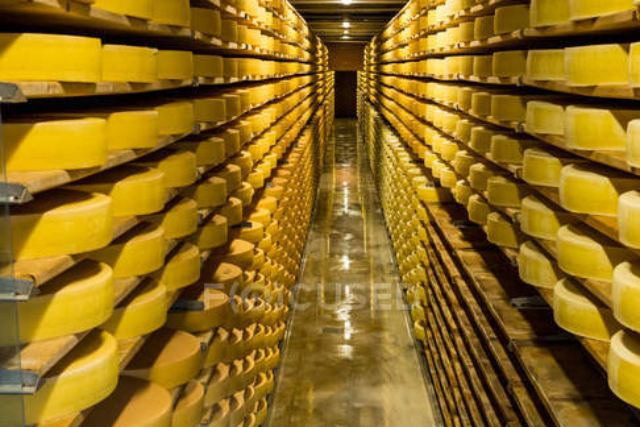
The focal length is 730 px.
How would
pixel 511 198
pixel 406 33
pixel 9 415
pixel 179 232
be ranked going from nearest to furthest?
pixel 9 415, pixel 179 232, pixel 511 198, pixel 406 33

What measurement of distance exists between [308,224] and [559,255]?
907 centimetres

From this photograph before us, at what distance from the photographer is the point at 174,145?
3.79 meters

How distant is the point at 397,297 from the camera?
27.8ft

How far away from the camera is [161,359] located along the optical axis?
3.03 m

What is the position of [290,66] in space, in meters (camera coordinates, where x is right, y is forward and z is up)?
(-0.42, 10.24, 2.06)

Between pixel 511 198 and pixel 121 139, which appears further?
pixel 511 198

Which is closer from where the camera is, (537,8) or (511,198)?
(537,8)

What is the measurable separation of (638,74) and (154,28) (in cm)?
180

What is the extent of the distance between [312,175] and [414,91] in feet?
15.2

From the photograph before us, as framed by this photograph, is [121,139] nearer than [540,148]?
Yes

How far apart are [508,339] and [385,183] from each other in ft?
29.2

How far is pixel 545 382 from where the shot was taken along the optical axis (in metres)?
2.91

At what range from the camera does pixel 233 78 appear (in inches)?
190

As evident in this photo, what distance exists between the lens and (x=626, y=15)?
7.56 feet

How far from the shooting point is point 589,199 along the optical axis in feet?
8.47

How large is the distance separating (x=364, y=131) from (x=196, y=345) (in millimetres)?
20563

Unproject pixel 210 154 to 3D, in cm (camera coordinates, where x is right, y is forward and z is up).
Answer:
(-60, 397, 32)

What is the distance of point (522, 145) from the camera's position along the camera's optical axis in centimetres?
389

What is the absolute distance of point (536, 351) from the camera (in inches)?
128

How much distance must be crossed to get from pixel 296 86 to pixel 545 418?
381 inches

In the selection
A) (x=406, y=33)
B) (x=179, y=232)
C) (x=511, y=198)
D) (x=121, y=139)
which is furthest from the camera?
(x=406, y=33)

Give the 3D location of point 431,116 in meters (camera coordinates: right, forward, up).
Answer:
(1.06, 6.97, 0.92)
